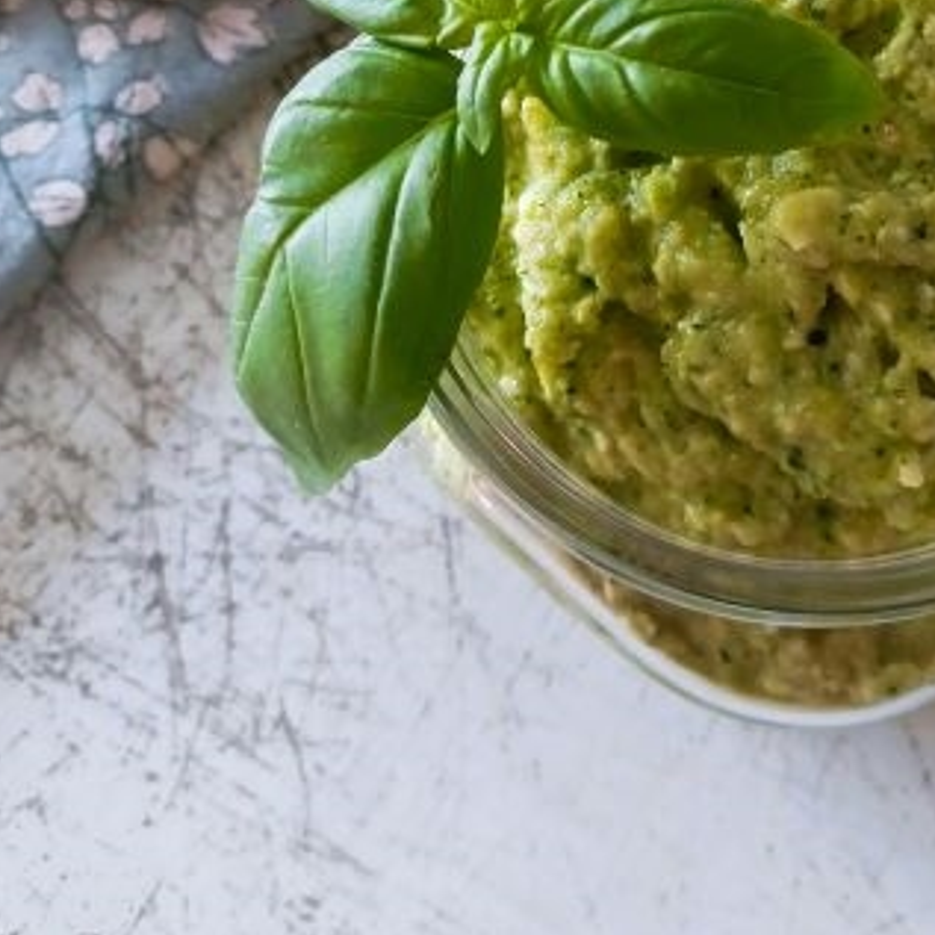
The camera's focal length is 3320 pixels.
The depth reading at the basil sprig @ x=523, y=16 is 35.8 centimeters.
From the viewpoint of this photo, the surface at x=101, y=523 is 45.9 centimeters away.
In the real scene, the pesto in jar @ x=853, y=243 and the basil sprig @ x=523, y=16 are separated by 4.3 centimeters, point to point.
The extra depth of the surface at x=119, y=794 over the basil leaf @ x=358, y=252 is 9.3 centimeters.
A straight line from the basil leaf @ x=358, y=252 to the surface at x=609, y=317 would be 3.1 centimeters long.
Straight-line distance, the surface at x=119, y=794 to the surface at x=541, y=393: 10.8 centimeters.
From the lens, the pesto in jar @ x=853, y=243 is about 35.7 centimeters away.
